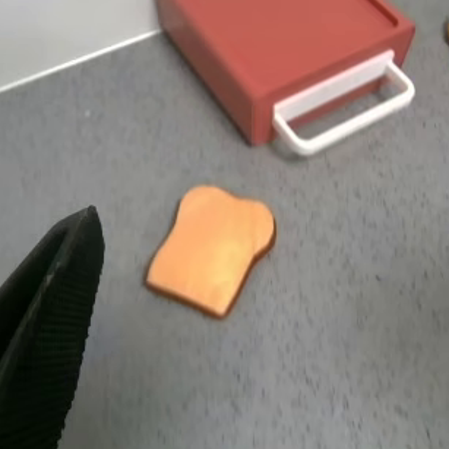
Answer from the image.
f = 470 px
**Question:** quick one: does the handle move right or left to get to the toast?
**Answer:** Left

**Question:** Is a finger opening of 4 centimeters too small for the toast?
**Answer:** Yes

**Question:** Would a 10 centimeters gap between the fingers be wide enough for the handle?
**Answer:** Yes

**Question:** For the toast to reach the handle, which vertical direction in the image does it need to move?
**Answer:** Up

